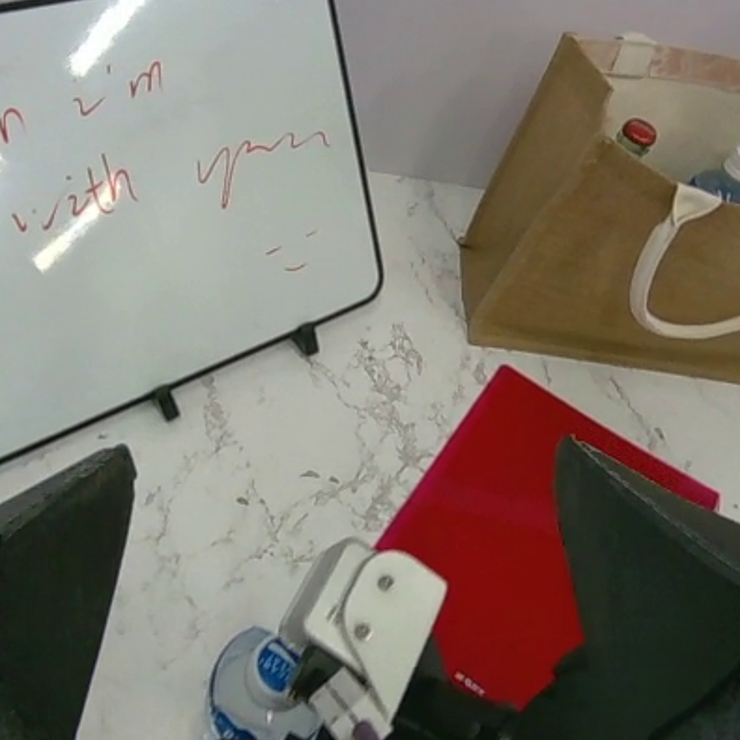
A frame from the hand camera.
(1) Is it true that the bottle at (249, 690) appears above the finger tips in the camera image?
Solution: No
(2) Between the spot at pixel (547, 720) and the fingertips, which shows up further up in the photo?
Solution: The fingertips
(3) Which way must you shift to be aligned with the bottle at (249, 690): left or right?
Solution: Left
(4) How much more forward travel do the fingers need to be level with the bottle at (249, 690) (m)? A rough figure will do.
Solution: 0.02 m
